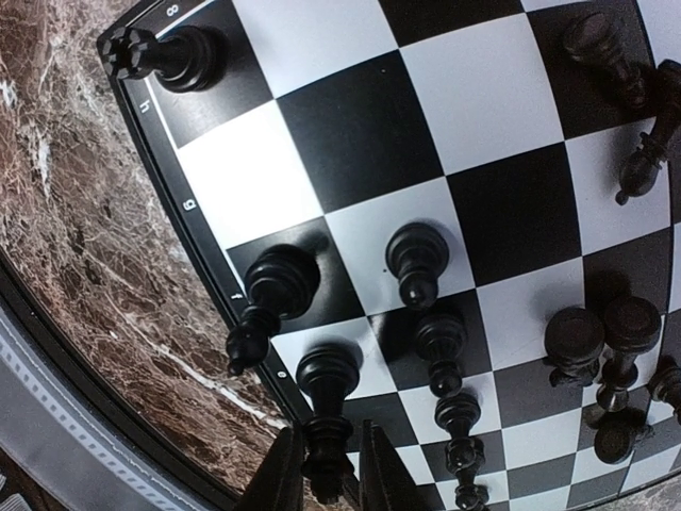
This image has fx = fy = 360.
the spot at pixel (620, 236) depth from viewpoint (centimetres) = 7.7
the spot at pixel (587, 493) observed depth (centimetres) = 12.7
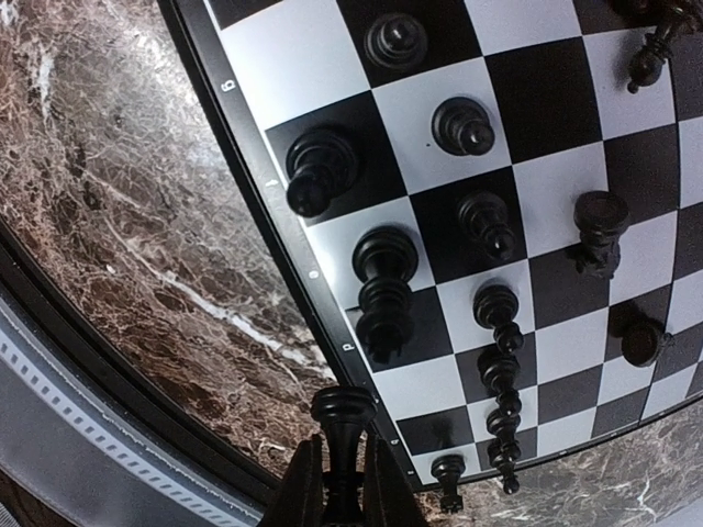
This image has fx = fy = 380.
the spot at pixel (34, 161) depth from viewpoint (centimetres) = 12.5
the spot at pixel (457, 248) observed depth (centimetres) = 11.1
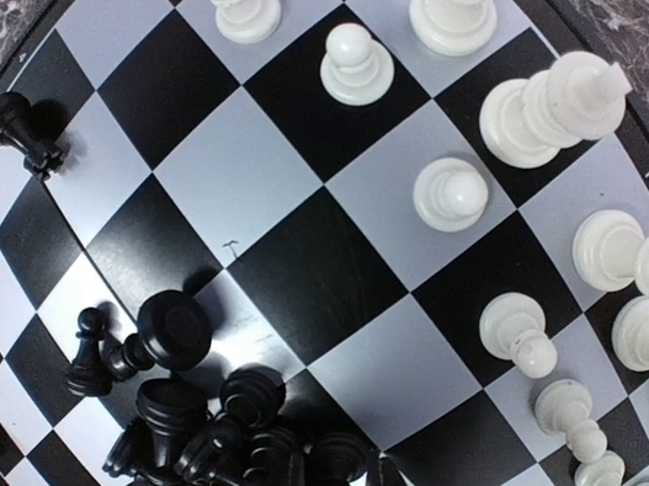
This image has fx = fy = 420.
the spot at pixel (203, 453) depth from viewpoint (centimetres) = 9.1
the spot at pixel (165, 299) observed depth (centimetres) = 9.5
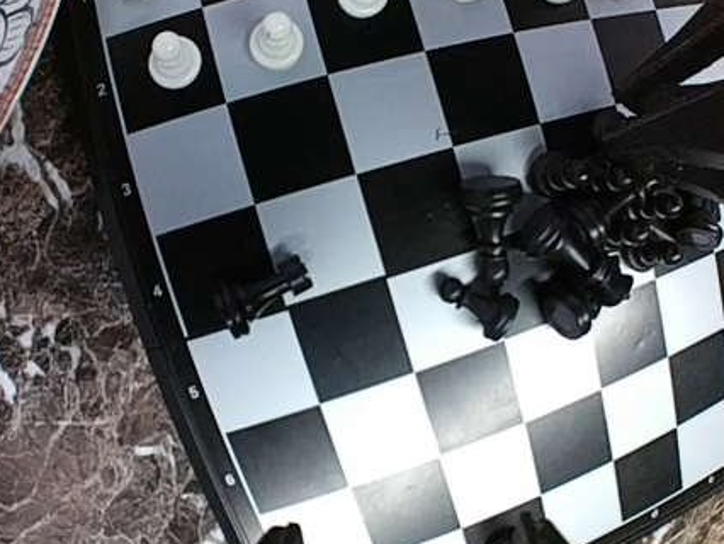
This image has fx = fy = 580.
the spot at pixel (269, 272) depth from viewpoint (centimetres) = 17.3
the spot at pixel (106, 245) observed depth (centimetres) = 18.1
